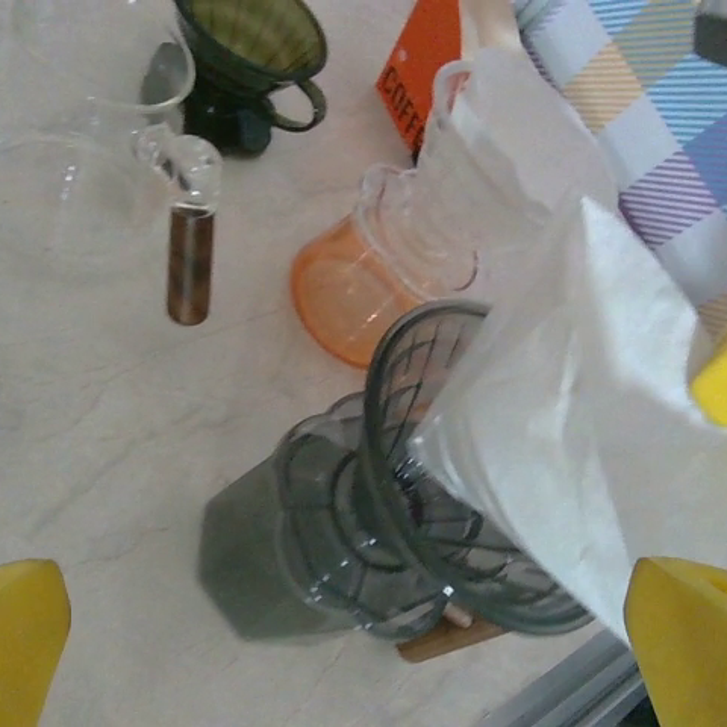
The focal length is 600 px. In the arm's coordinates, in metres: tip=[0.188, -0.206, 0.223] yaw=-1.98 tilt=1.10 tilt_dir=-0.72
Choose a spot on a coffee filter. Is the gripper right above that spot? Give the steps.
Coffee filter: pixel (577, 409)
Where the gripper would land: (84, 680)
Offset right in the image ≈ 0.077 m
Offset up in the image ≈ 0.055 m
Image right, in the arm's axes = (cos(yaw), sin(yaw)) = (cos(-1.98), sin(-1.98)) = (-0.398, -0.917)
Image up, in the arm's axes = (-sin(yaw), cos(yaw)) = (0.917, -0.398)
Move = offset right · image right + offset up · image up = 0.077 · (-0.398, -0.917) + 0.055 · (0.917, -0.398) = (0.020, -0.092) m
Target = tip + move = (0.188, -0.206) + (0.020, -0.092) = (0.208, -0.298) m
Distance to move = √(0.020² + (-0.092)²) = 0.094 m
Lined up (within 0.02 m)? 0.094 ≥ 0.02, so no
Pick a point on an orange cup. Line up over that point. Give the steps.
Orange cup: pixel (350, 288)
Where the gripper would land: (84, 680)
Offset right in the image ≈ 0.097 m
Offset up in the image ≈ 0.210 m
Image right, in the arm's axes = (cos(yaw), sin(yaw)) = (cos(-1.98), sin(-1.98)) = (-0.398, -0.917)
Image up, in the arm's axes = (-sin(yaw), cos(yaw)) = (0.917, -0.398)
Move = offset right · image right + offset up · image up = 0.097 · (-0.398, -0.917) + 0.210 · (0.917, -0.398) = (0.154, -0.173) m
Target = tip + move = (0.188, -0.206) + (0.154, -0.173) = (0.342, -0.379) m
Distance to move = √(0.154² + (-0.173)²) = 0.232 m
Already lined up (within 0.02 m)? 0.232 ≥ 0.02, so no
